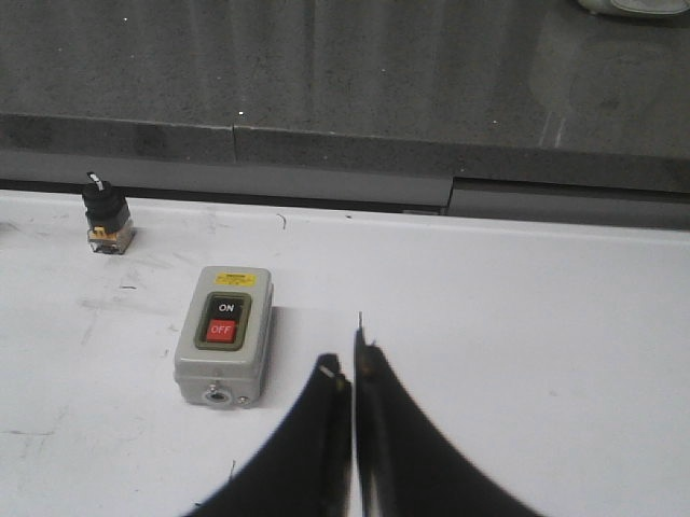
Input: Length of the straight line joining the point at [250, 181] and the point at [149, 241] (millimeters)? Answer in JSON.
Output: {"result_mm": 120}
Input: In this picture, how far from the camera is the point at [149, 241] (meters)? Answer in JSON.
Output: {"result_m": 0.52}
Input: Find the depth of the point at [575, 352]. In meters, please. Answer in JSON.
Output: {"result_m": 0.44}
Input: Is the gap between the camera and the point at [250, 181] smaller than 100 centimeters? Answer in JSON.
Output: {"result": true}
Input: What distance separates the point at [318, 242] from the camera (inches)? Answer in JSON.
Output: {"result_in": 21}
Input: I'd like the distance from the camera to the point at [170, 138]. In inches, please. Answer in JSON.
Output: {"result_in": 20}
